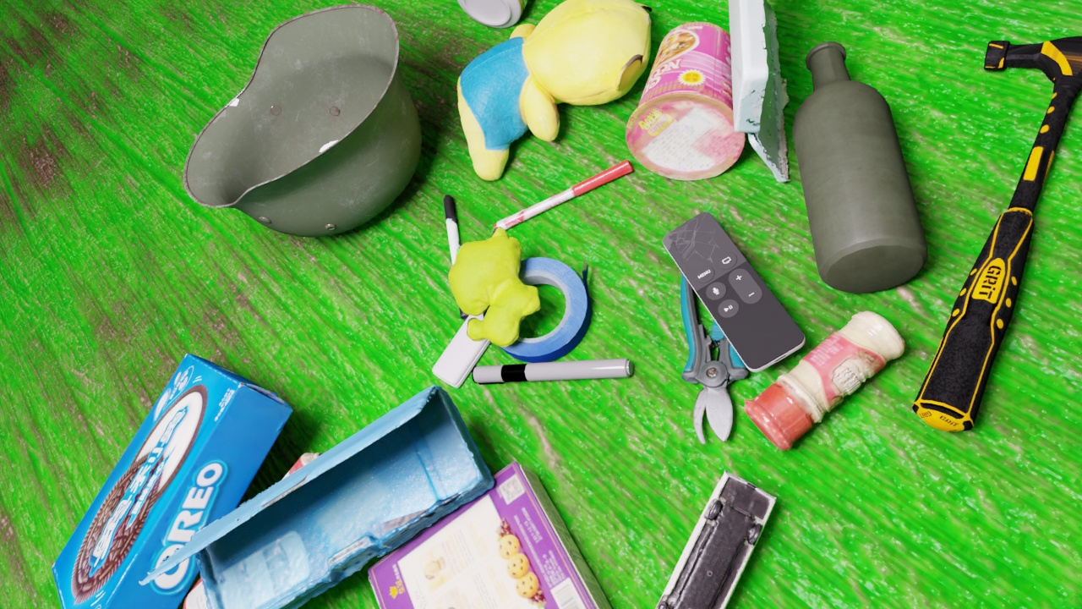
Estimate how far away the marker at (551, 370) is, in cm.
63.7
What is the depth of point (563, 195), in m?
0.716
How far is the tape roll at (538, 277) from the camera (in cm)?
66.2
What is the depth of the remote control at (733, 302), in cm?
58.5
